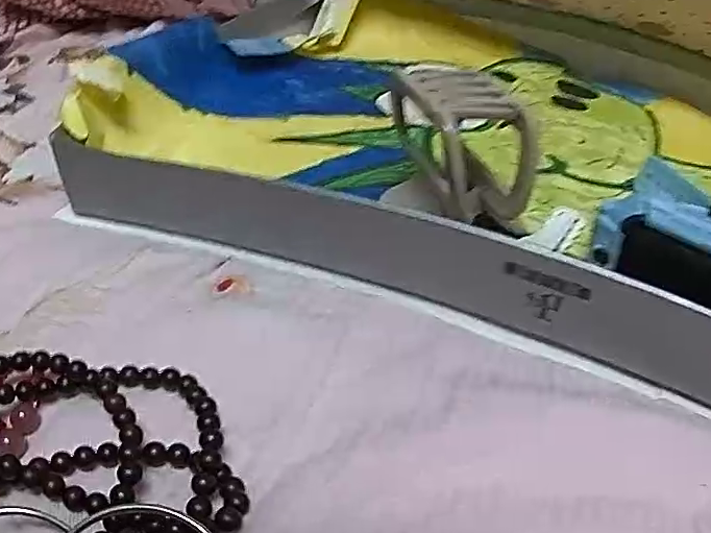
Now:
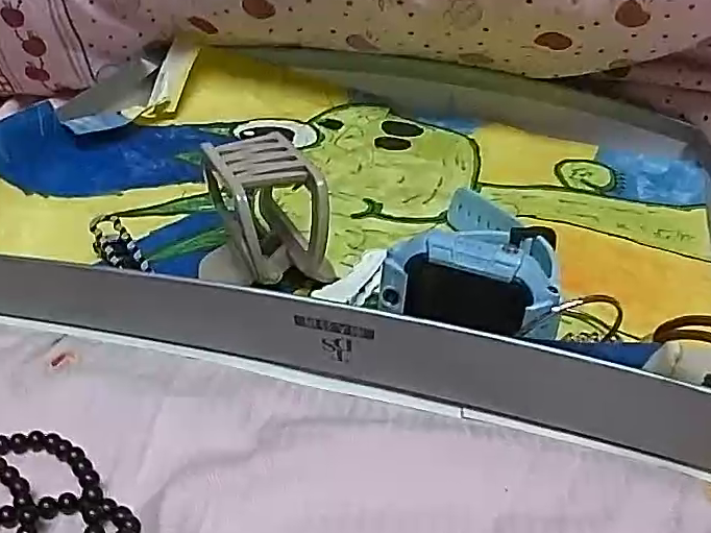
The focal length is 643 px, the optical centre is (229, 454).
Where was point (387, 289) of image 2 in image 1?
[596, 248]
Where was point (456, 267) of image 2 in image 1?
[673, 235]
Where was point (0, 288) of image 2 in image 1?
[159, 200]
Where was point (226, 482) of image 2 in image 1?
[418, 438]
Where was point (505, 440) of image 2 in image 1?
[703, 431]
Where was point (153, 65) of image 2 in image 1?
out of view
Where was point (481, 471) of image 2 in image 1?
[681, 461]
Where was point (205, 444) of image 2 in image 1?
[394, 393]
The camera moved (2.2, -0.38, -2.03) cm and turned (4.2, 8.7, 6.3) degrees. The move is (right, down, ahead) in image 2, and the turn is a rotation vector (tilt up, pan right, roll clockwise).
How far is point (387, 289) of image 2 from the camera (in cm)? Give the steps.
Same point in image 1: (596, 248)
Lens distortion: too large to triangulate
Depth ≈ 18.2 cm
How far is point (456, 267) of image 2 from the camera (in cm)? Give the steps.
Same point in image 1: (673, 235)
Lens distortion: too large to triangulate
Depth ≈ 16.5 cm
